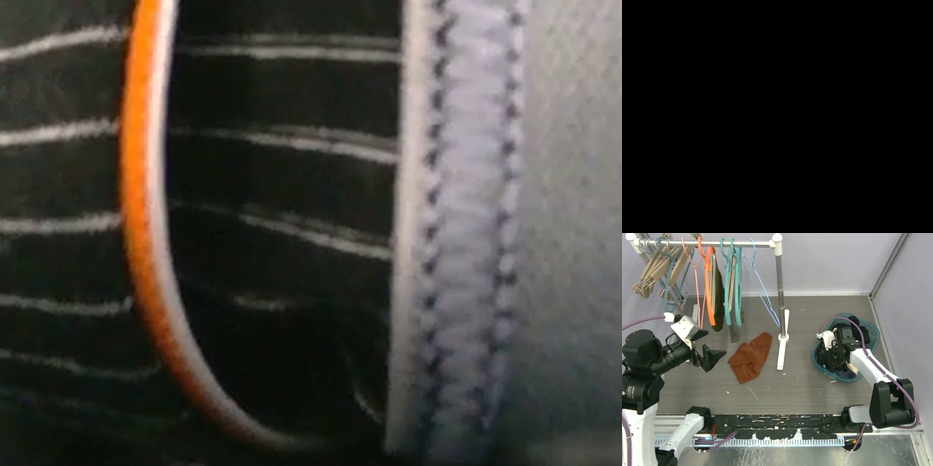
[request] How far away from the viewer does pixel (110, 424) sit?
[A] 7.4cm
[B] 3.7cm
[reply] [A] 7.4cm
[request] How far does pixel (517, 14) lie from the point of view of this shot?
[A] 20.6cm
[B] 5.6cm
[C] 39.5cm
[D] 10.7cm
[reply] [B] 5.6cm
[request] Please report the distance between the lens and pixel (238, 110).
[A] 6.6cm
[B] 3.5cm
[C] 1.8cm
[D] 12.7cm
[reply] [A] 6.6cm
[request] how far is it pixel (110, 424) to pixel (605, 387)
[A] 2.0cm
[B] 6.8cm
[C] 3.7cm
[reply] [C] 3.7cm
